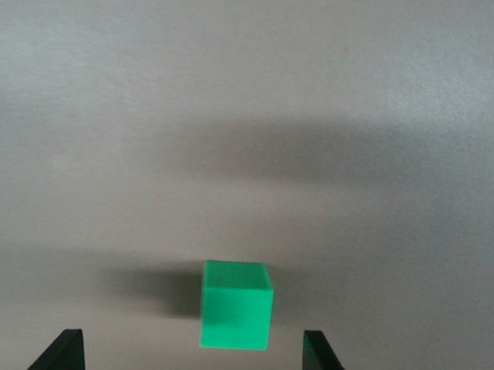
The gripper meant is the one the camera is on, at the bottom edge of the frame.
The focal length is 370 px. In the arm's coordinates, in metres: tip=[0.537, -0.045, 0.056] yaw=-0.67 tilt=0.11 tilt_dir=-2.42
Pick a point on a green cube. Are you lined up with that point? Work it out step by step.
Green cube: at (235, 305)
Spot straight below the gripper: (195, 340)
Gap right in the image: about 0.020 m
Gap up in the image: about 0.017 m
Image right, in the arm's axes = (cos(yaw), sin(yaw)) = (cos(-0.67), sin(-0.67)) = (0.784, -0.621)
Image up, in the arm's axes = (-sin(yaw), cos(yaw)) = (0.621, 0.784)
Move = gap right * image right + gap up * image up = 0.020 * (0.784, -0.621) + 0.017 * (0.621, 0.784) = (0.026, 0.001) m
Target = tip + move = (0.537, -0.045) + (0.026, 0.001) = (0.563, -0.044) m
Length of the move = sqrt(0.026^2 + 0.001^2) = 0.026 m
Lined up (within 0.02 m)? 0.026 >= 0.02, so no
